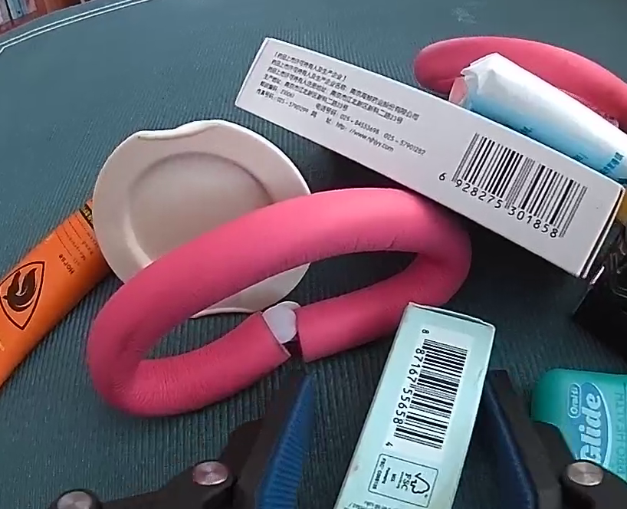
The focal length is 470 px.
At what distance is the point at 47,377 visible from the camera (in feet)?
0.454

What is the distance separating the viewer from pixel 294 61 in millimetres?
129

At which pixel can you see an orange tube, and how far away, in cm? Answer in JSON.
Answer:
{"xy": [24, 296], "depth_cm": 14.1}

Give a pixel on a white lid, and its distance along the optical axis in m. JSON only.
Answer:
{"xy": [193, 196], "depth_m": 0.126}

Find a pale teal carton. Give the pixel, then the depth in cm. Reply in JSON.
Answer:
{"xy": [411, 441], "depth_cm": 9.4}

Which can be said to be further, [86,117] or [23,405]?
[86,117]

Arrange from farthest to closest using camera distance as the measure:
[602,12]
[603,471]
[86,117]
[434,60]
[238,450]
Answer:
[602,12] → [86,117] → [434,60] → [238,450] → [603,471]

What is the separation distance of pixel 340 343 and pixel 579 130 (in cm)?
8.4

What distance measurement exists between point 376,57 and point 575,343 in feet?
0.589

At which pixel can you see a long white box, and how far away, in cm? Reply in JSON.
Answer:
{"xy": [438, 142], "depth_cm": 10.7}

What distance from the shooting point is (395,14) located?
0.269 meters

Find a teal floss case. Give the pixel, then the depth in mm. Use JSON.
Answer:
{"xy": [622, 430], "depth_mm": 94}

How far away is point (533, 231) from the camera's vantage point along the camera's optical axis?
3.79 inches

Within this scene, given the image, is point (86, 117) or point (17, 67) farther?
point (17, 67)

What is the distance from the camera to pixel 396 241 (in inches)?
4.34

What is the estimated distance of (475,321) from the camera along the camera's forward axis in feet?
0.362

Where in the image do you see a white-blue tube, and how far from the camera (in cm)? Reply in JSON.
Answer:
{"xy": [553, 112], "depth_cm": 10.0}

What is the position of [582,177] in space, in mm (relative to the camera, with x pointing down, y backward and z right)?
(-18, -91, 59)

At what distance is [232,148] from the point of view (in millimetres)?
117

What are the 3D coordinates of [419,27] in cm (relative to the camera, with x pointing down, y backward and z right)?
(-13.7, -25.6, 5.9)

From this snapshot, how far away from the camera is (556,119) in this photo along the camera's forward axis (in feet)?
0.327

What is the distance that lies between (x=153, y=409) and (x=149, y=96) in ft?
0.576

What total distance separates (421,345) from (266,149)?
0.061 m
